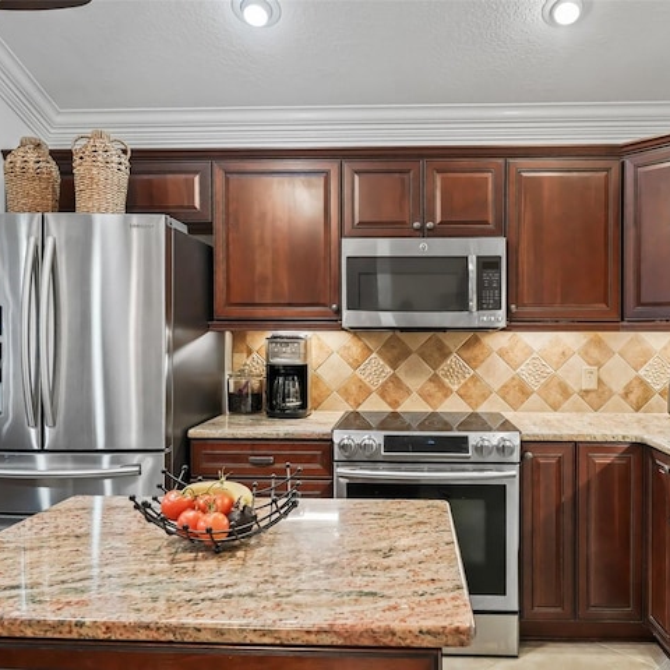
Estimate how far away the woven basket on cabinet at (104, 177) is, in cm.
277.0
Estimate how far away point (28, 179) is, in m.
2.771
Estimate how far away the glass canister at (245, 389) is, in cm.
341.4
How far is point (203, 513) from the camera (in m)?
1.318
